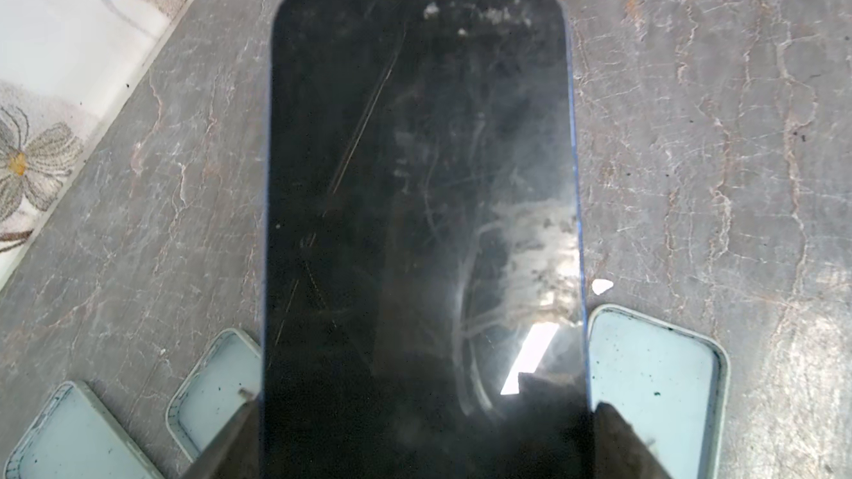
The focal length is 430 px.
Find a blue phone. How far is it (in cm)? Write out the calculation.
Pixel: (418, 195)
Edge pixels: (265, 272), (581, 272)
Size in pixels = 581 - 265 = 316 px
Physical size: about 6.7 cm
Depth = focal length * physical size / size in pixels = 430 * 6.7 / 316 = 9.1 cm
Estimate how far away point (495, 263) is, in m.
0.091
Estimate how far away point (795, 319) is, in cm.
24.1
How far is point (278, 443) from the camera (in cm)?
8.6
